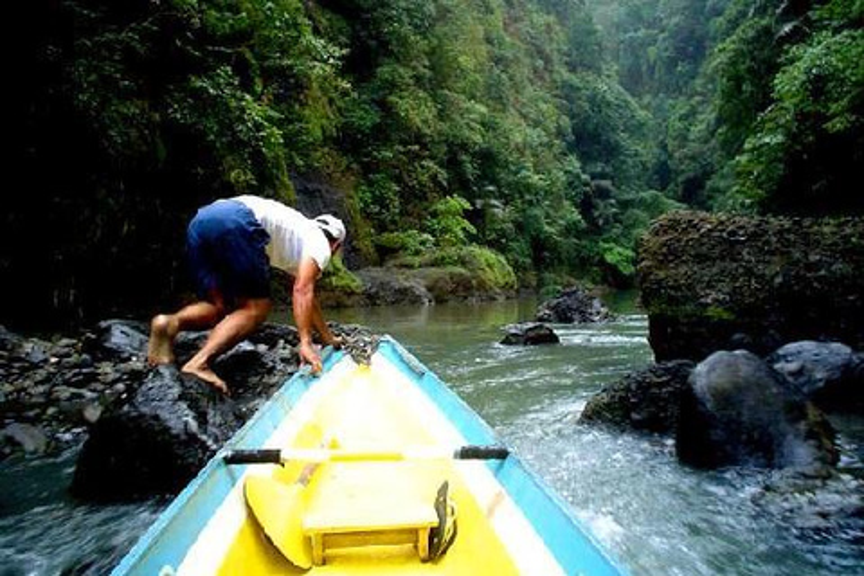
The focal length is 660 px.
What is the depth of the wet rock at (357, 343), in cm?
466.4
